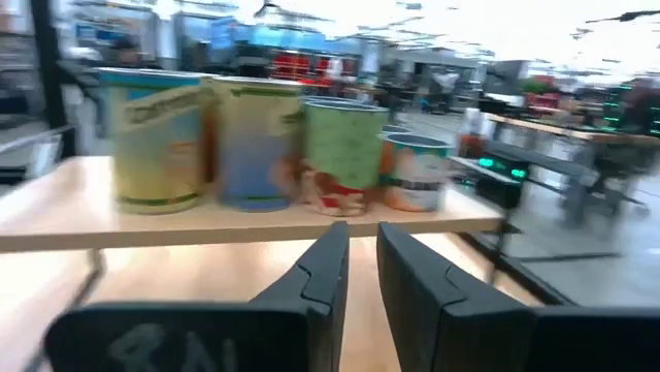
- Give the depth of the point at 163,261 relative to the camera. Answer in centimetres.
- 43.7 centimetres.
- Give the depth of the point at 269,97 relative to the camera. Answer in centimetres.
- Approximately 23.9 centimetres.
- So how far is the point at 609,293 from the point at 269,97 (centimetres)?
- Approximately 260.9 centimetres.
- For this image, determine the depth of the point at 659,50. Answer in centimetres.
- Its depth is about 296.7 centimetres.
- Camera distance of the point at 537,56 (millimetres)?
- The point at 537,56 sits about 3813 millimetres away.
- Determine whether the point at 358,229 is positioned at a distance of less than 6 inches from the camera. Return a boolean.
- False
